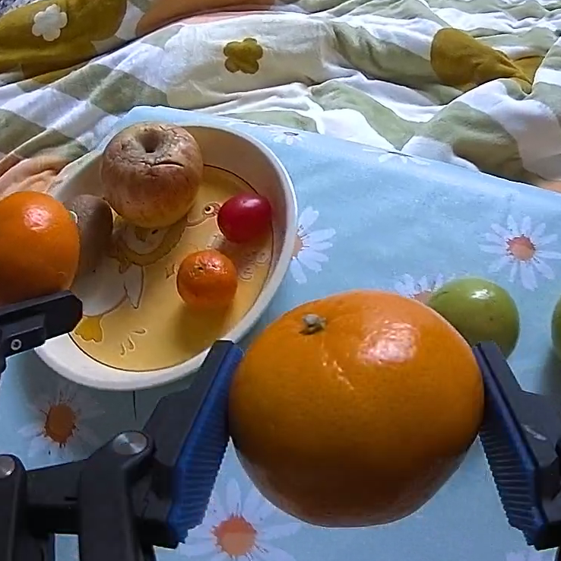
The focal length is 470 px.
1. How far is the small orange mandarin at [356, 399] from me, looking through this camera in inches?
Measured from the camera, the small orange mandarin at [356, 399] is 3.3 in away.
2. The red cherry tomato at [242, 217] — how wide is it in reality in inches?
A gripper closing on the red cherry tomato at [242, 217] needs an opening of about 1.3 in.
3. The red cherry tomato at [242, 217] — depth in inches?
The z-distance from the camera to the red cherry tomato at [242, 217] is 11.0 in.
4. What distance is the wrinkled brown apple at [150, 163] from the camera at in inches?
The wrinkled brown apple at [150, 163] lies at roughly 10.4 in from the camera.
